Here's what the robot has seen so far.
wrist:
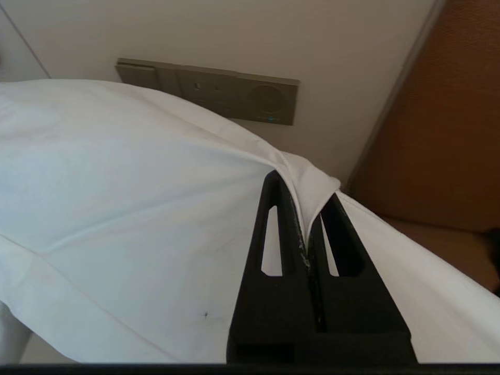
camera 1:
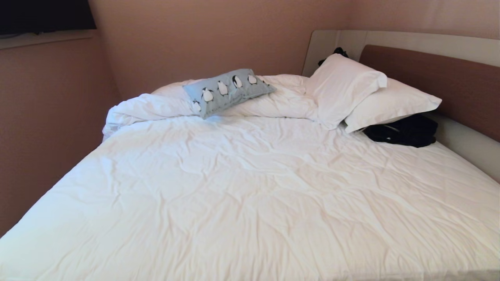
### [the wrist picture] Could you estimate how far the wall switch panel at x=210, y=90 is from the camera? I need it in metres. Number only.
0.514

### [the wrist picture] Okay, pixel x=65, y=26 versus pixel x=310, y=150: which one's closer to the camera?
pixel x=65, y=26

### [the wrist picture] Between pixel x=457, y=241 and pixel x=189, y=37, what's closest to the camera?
pixel x=189, y=37

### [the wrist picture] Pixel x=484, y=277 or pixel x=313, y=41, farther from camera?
pixel x=484, y=277

